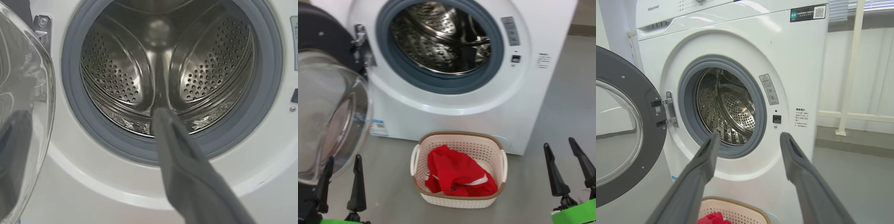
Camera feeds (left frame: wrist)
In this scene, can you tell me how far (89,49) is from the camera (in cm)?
50.2

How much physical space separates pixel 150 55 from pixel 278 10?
197mm

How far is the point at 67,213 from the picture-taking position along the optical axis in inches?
23.67

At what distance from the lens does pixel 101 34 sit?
50.3 centimetres

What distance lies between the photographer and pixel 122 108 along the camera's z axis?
560 mm

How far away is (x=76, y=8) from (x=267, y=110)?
1.110ft

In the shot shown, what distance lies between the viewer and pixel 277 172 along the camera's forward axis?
1.869ft

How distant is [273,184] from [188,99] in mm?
200

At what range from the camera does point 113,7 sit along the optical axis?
49.1 centimetres

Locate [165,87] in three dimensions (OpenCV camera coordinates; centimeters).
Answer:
(2.9, -4.3, 56.0)

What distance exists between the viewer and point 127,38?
51.6 centimetres

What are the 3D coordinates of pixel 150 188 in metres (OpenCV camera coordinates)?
(0.000, 0.141, 0.604)

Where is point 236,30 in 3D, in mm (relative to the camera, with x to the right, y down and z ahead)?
(131, -123, 495)

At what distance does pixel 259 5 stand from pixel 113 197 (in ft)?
1.331

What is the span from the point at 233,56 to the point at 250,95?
68mm

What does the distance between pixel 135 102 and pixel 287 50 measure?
0.247 meters

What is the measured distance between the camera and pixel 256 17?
471 mm

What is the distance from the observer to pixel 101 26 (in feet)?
1.637
